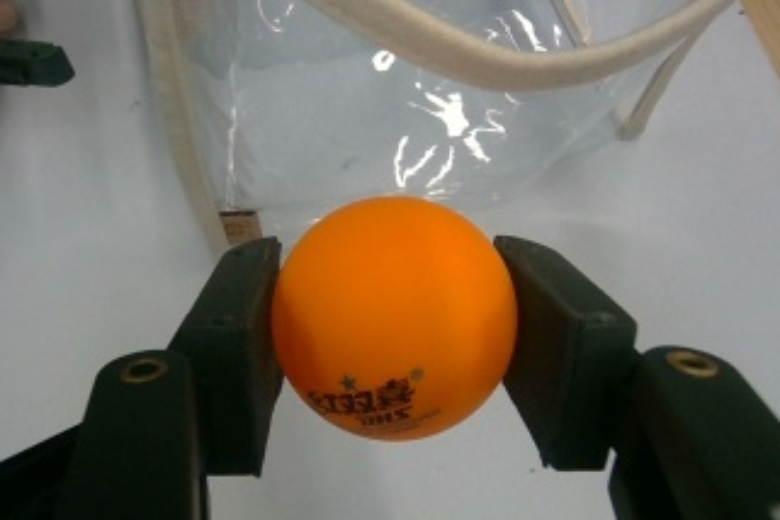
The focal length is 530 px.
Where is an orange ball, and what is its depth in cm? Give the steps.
Pixel: (394, 309)
Opposite edges: (273, 318), (516, 318)
Size in the image = 516 - 273 = 243 px
Actual size ~ 4.2 cm
Depth = focal length * actual size / size in the image = 530 * 4.2 / 243 = 9.2 cm
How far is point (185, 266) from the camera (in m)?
0.30
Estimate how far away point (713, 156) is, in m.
0.29
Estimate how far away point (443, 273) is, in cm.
8.5
